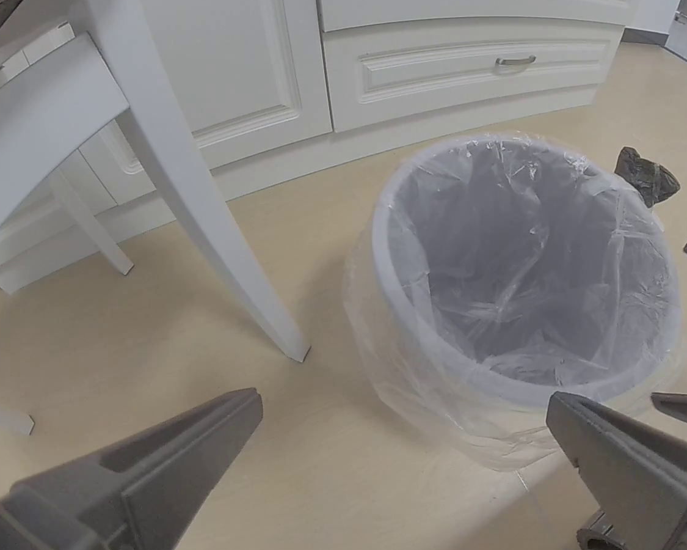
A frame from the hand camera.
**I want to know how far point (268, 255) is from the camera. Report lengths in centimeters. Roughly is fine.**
51 cm.

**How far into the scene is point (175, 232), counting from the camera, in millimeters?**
566 mm.

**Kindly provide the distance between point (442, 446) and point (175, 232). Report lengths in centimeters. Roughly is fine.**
56 cm.

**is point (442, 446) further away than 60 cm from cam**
No.

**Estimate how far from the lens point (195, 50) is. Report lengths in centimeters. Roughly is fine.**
35 cm.

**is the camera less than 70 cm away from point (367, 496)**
Yes.

